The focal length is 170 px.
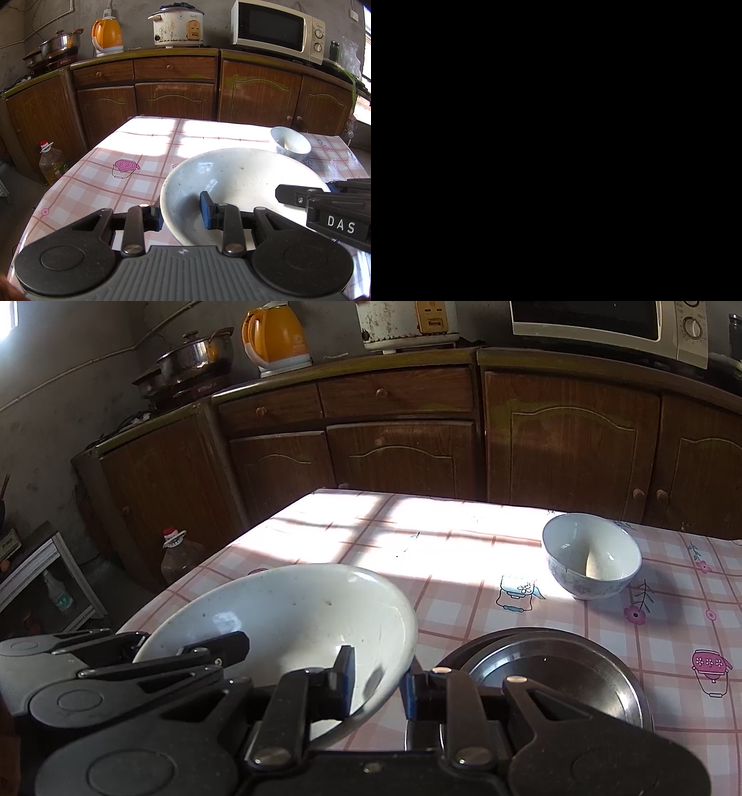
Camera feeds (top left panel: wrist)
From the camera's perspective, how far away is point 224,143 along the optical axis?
487 mm

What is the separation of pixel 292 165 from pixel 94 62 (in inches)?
34.88

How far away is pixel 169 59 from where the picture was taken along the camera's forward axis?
0.64m

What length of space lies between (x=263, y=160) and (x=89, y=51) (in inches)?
56.22

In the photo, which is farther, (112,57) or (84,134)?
(84,134)

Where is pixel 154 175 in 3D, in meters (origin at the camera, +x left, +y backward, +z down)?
(0.070, -0.386, 0.039)

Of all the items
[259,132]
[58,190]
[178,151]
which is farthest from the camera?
[259,132]

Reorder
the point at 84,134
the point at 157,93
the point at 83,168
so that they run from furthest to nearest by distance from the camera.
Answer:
1. the point at 84,134
2. the point at 157,93
3. the point at 83,168

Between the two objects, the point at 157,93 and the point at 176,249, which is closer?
the point at 176,249

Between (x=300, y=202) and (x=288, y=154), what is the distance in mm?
297

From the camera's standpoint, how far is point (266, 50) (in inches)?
24.69

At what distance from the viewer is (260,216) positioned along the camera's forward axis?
85mm

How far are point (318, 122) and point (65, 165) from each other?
1408 mm

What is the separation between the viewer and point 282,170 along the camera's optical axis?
0.16 metres

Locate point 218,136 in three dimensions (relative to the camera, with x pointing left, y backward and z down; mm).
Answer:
(-102, -517, -67)

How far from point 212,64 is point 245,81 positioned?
6.07 inches

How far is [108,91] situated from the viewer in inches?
29.61

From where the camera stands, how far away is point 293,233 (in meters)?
0.06

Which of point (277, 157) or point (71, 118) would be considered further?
point (71, 118)

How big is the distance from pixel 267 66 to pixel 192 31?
39.8cm

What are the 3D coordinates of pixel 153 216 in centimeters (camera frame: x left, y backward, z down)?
(2.0, -10.3, 3.7)

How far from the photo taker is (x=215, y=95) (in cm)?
71.8

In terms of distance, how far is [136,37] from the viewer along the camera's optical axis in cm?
96.5
